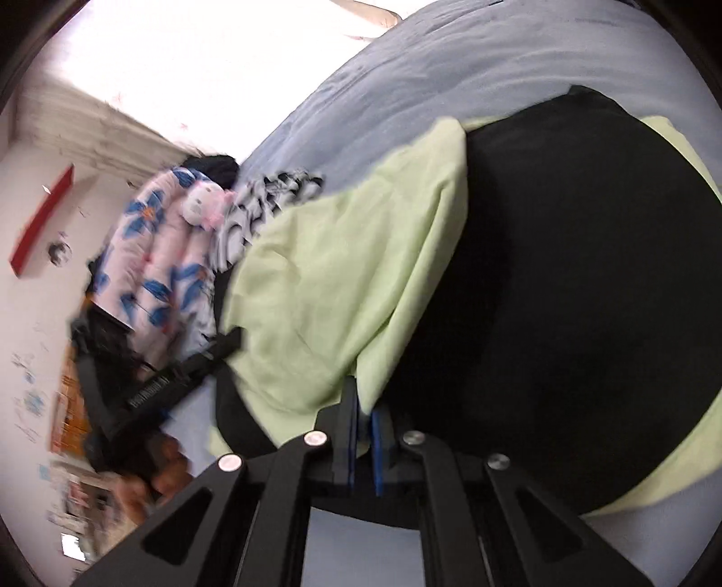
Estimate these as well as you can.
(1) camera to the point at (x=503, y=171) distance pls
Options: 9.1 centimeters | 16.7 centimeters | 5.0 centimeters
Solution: 16.7 centimeters
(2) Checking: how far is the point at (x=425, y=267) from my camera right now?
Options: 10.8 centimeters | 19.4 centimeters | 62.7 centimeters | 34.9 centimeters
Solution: 10.8 centimeters
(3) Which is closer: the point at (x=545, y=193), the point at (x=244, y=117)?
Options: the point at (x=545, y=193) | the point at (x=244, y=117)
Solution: the point at (x=545, y=193)
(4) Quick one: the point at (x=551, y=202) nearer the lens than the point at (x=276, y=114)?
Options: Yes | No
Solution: Yes
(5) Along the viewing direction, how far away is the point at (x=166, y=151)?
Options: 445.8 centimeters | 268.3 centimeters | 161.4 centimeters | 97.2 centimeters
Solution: 97.2 centimeters
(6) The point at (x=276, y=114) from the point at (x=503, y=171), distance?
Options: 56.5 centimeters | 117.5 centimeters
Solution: 117.5 centimeters
